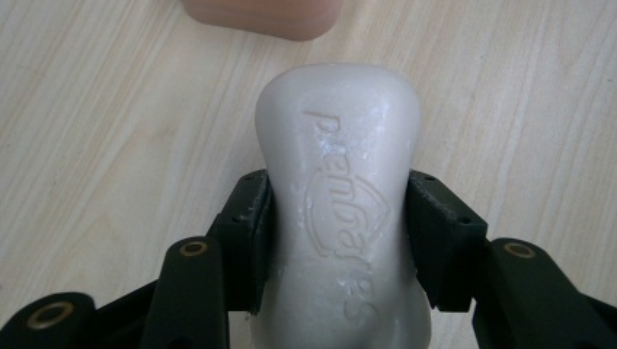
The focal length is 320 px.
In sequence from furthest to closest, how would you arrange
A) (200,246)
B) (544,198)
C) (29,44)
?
(29,44), (544,198), (200,246)

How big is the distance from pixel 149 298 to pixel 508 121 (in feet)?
0.53

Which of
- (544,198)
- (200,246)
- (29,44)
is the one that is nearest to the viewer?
(200,246)

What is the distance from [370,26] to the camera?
0.524ft

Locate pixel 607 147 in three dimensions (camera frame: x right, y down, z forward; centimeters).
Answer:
(13.7, -1.2, 14.4)

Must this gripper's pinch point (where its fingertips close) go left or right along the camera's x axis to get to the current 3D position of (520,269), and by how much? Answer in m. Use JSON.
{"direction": "right", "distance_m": 0.031}

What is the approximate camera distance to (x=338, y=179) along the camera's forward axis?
79mm

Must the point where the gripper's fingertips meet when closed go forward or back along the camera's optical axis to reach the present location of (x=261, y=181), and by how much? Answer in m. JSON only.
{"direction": "back", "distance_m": 0.024}

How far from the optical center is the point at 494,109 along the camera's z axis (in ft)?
0.49

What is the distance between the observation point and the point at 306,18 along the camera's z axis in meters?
0.14

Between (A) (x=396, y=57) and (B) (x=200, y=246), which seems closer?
(B) (x=200, y=246)

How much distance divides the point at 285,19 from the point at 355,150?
9.6 cm

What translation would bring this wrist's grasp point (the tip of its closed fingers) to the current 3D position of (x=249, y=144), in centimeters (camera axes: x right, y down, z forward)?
(-3.9, -2.2, 4.1)

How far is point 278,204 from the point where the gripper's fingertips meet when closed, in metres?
0.03

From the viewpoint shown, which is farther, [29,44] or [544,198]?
[29,44]

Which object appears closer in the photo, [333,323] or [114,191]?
[333,323]

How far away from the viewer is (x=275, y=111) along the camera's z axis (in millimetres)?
86

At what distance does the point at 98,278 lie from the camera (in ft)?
0.50

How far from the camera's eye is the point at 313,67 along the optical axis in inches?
3.54

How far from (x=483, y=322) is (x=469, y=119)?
0.11 meters

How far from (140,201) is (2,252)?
0.244ft

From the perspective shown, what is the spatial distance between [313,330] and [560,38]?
178mm

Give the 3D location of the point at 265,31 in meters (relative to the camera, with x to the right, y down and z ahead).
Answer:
(-0.022, -0.072, 0.158)

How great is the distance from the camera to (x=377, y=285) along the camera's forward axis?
73mm

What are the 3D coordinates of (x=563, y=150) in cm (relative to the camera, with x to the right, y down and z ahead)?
(11.7, -1.1, 14.4)

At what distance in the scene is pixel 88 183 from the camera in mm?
158

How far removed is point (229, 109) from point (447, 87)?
0.11 metres
